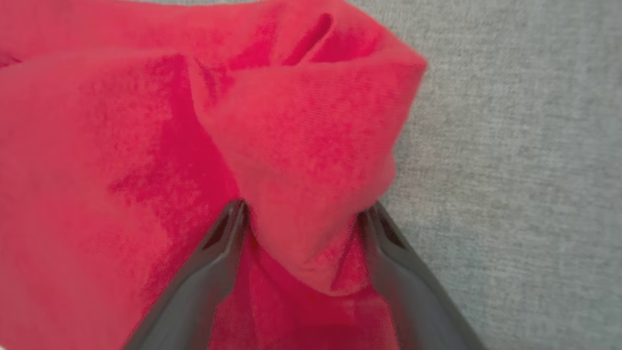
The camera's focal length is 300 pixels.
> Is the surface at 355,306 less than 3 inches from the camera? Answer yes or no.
No
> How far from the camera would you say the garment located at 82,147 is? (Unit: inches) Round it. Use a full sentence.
Looking through the camera, the garment located at 82,147 is about 4 inches away.
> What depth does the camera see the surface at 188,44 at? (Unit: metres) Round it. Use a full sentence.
Seen from the camera, the surface at 188,44 lies at a depth of 0.10 metres.
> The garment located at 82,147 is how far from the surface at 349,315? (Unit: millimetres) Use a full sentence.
The straight-line distance between the surface at 349,315 and the garment located at 82,147 is 102 millimetres.
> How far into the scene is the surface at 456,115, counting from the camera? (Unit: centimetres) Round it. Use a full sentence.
The estimated depth of the surface at 456,115 from the camera is 10 centimetres.
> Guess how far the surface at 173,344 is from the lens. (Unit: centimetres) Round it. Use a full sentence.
Relative to the camera, the surface at 173,344 sits at a depth of 6 centimetres.
